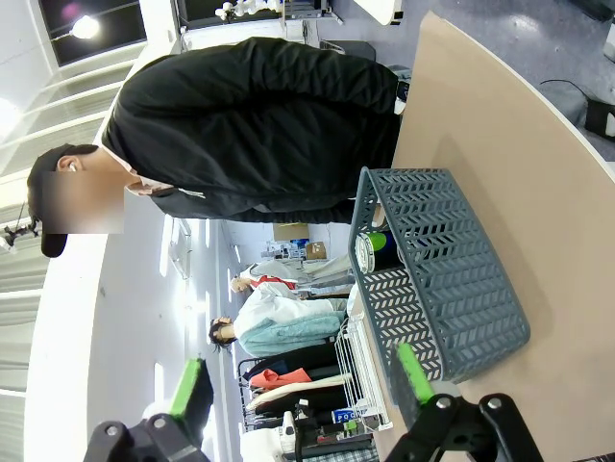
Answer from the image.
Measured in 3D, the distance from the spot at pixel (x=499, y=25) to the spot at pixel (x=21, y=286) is 352.9 centimeters.
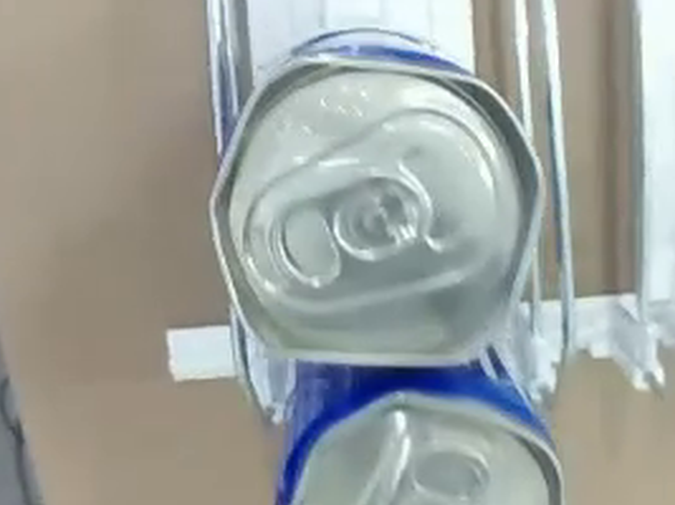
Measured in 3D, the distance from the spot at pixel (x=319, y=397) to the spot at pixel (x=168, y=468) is 15.9 centimeters.
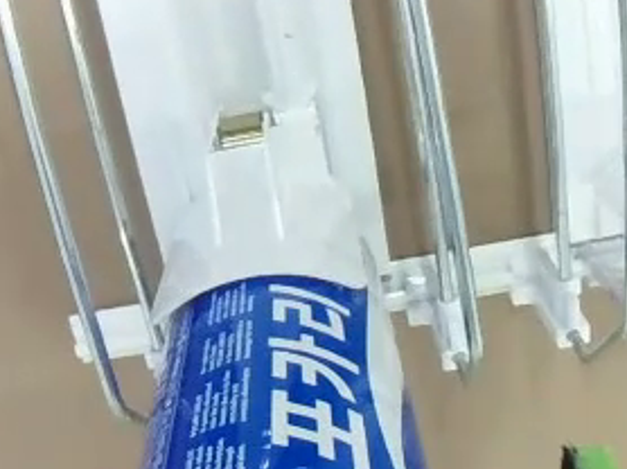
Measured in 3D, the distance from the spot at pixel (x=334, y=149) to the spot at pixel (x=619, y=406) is 14.0 centimeters.
